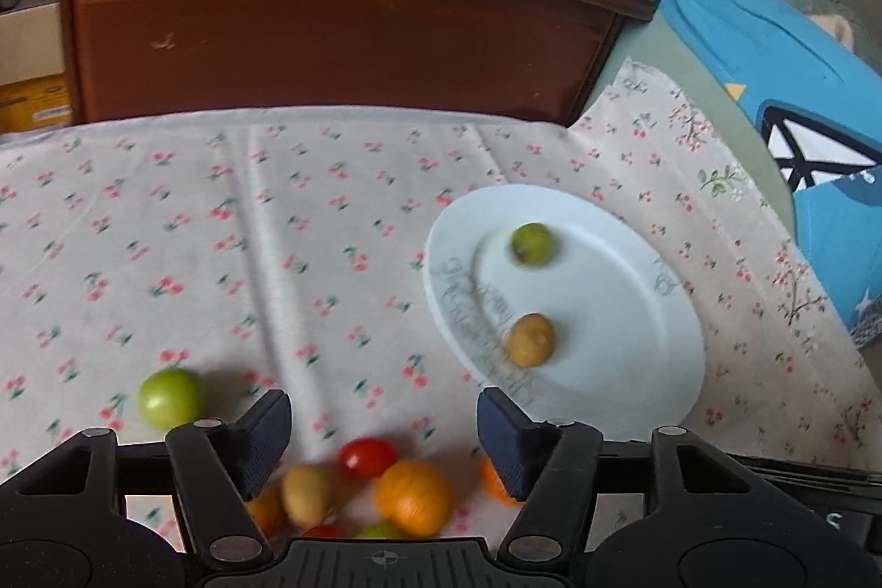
[request] Suppose the red tomato at column 366, row 456 gets towed away from the brown fruit at column 532, row 339. Which side of the red tomato at column 366, row 456 is at the back, right or left?
[reply] right
[request] Seen from the camera, in which direction would pushing the red tomato at column 366, row 456 sideways never bring it nearer to the brown fruit at column 532, row 339: right or left?
[reply] left
[request] Drag the white plate at column 660, row 352 horizontally toward the nearest side edge of the frame. Which of its sides is at the back, right or left?
[reply] left
[request] To focus on the green fruit at column 532, row 246 instead of the red tomato at column 366, row 456, should a photographer set the lens farther or nearer?
[reply] farther
